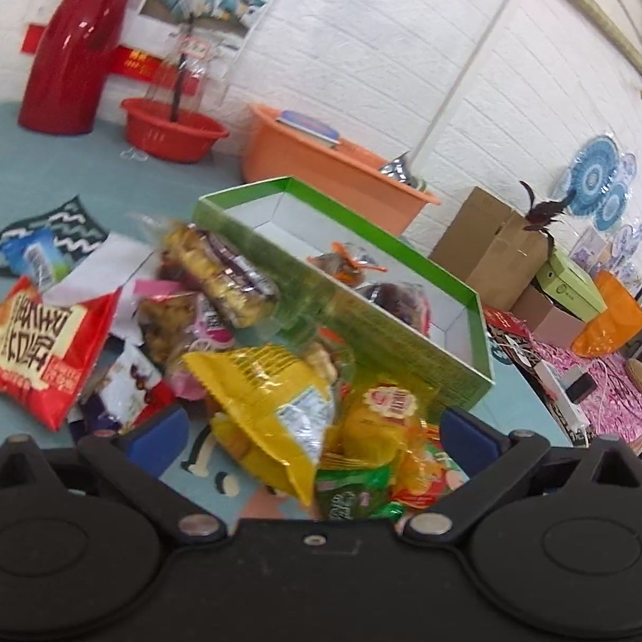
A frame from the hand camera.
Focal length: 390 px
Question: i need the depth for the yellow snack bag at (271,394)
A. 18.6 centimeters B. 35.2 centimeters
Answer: A. 18.6 centimeters

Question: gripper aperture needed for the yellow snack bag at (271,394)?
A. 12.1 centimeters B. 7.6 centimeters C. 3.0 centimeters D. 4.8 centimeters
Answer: B. 7.6 centimeters

